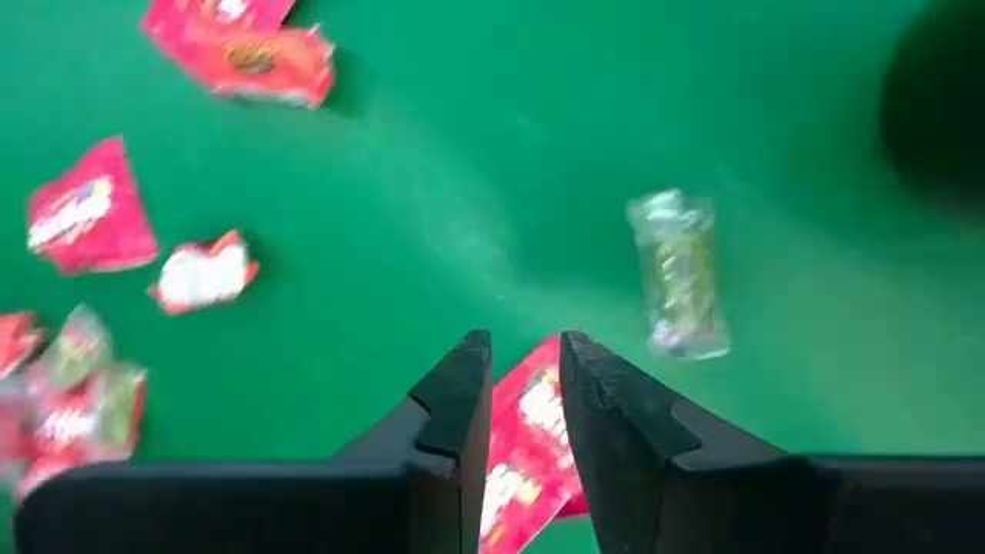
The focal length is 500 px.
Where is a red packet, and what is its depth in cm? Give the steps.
Pixel: (207, 274)
Edges: (194, 243), (211, 303)
Size in pixels = sqrt((211 - 194)^2 + (303 - 243)^2) = 62 px
Physical size ≈ 3.4 cm
Depth = focal length * physical size / size in pixels = 500 * 3.4 / 62 = 27.4 cm
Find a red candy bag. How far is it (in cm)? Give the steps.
Pixel: (90, 233)
Edges: (68, 172), (101, 270)
Size in pixels = sqrt((101 - 68)^2 + (270 - 172)^2) = 103 px
Physical size ≈ 6.3 cm
Depth = focal length * physical size / size in pixels = 500 * 6.3 / 103 = 30.6 cm
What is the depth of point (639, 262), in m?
0.226
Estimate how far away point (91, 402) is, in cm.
30.5
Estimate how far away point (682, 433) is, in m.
0.063
